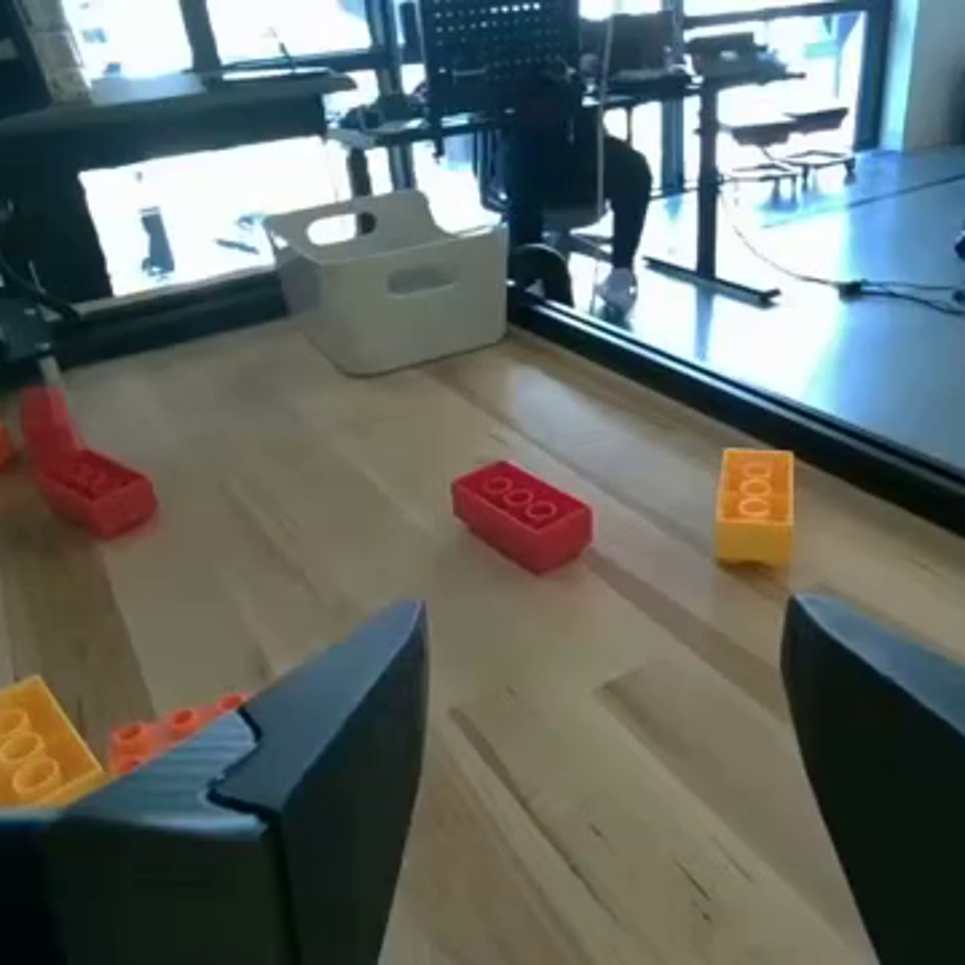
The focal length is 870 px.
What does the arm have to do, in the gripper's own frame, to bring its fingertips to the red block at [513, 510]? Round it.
0.02m left, then 0.09m down, then 0.26m forward
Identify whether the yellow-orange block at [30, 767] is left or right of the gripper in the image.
left
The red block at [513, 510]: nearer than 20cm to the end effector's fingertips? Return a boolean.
false
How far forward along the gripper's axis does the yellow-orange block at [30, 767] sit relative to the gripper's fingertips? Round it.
approximately 0.13m
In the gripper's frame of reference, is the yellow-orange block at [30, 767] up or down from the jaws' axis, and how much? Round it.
0.12m down
